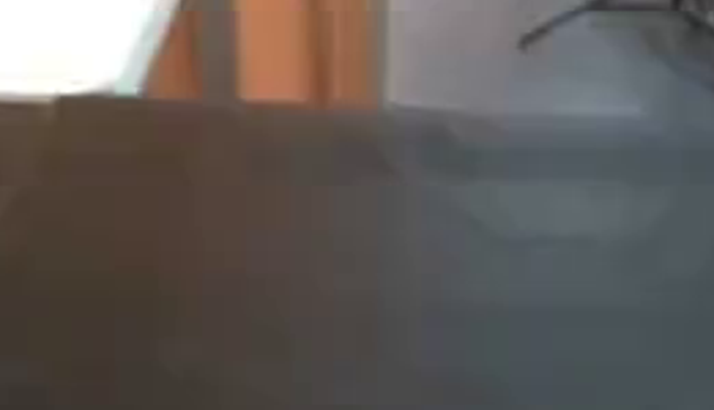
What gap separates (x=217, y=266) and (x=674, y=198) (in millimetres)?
184

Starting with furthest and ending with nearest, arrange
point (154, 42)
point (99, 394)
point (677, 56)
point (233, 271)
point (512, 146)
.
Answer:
point (677, 56) > point (154, 42) > point (512, 146) > point (233, 271) > point (99, 394)

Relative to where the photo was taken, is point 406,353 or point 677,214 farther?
point 677,214

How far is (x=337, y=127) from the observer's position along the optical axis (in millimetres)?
397

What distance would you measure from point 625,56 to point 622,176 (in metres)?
2.08

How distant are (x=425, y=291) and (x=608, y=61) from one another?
2127mm

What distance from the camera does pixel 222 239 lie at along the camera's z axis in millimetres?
333

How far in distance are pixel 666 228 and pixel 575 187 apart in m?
0.04

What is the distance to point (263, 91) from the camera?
3.304 ft

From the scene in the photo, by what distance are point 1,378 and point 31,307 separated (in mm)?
33

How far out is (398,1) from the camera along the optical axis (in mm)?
2620

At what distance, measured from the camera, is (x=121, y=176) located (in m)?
0.36

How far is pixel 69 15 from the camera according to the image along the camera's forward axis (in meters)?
0.50

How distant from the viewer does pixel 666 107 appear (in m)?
2.12

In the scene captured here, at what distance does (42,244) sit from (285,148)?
10.7cm

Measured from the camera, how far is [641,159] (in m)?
0.39

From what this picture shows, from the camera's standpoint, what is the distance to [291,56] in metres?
0.97

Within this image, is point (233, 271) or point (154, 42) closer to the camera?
point (233, 271)

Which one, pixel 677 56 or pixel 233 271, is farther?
pixel 677 56

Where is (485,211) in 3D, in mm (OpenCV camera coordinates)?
(50, 3, 352)

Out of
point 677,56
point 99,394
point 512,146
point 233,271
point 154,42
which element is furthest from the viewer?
point 677,56

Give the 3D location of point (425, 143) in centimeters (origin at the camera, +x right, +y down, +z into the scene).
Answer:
(2.9, -2.5, 38.9)

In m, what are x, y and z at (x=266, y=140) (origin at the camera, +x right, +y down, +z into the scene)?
(-0.038, -0.026, 0.386)
